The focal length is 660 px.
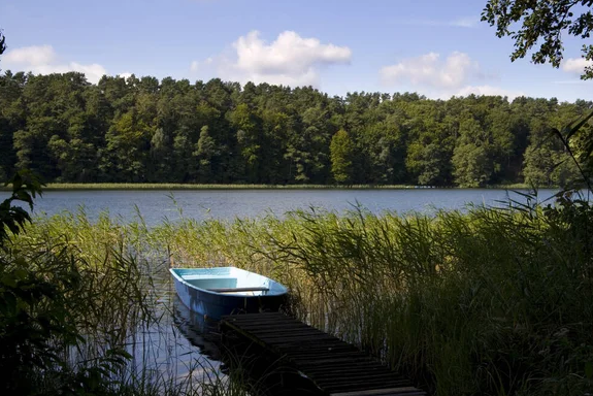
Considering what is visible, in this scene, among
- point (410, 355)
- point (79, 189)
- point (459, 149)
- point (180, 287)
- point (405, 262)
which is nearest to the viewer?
point (410, 355)

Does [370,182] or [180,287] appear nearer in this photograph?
[180,287]

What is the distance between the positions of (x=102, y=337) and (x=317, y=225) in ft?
11.6

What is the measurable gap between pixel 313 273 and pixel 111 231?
5.00 metres

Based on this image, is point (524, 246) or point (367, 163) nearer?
point (524, 246)

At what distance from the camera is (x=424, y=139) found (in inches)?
3053

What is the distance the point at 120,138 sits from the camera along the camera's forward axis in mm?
63215

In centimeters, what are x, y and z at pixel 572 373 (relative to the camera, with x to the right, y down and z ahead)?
(162, 103, 385)

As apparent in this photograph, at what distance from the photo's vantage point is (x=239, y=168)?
227ft

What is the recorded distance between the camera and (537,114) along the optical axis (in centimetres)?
7644

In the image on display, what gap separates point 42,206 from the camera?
33928 millimetres

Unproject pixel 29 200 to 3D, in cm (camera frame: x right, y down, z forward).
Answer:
(-122, 1, 302)

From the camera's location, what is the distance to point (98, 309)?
23.4 feet

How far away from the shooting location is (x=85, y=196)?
46.5 m

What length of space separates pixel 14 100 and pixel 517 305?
219 feet

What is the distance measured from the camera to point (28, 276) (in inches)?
117

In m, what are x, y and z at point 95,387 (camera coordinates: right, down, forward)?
(-0.96, 0.90, 3.14)

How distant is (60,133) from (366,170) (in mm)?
33708

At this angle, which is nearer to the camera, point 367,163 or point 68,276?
point 68,276

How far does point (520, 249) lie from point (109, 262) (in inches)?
207

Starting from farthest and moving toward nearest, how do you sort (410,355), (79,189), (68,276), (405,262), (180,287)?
(79,189)
(180,287)
(405,262)
(410,355)
(68,276)

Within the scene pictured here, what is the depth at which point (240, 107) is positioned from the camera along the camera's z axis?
2884 inches

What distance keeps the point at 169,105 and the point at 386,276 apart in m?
65.9
